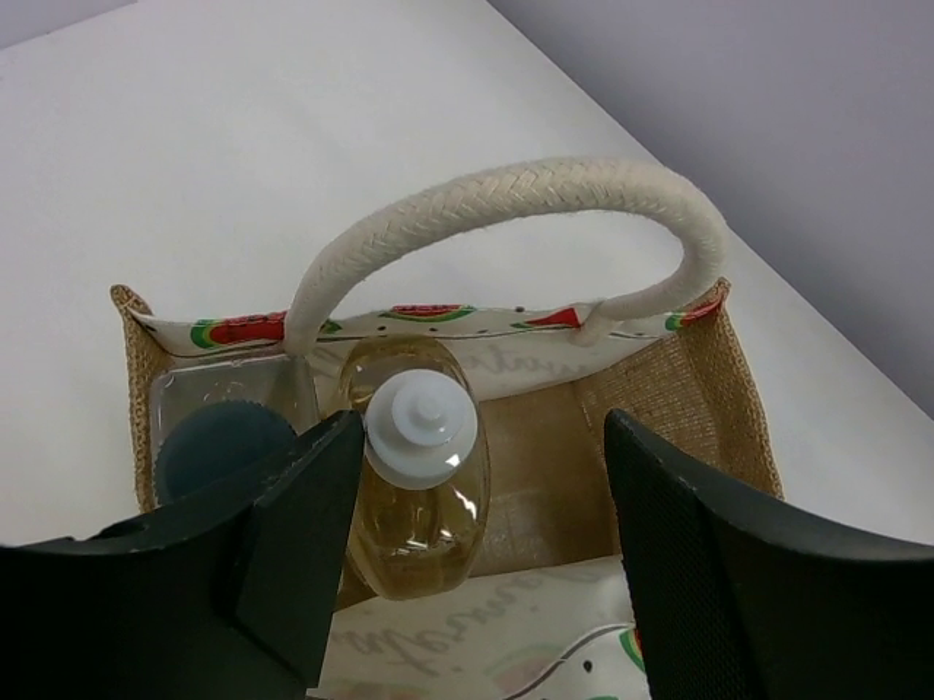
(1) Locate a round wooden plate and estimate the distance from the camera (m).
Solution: Not found.
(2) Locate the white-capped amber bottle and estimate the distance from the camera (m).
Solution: (423, 525), 0.170 metres
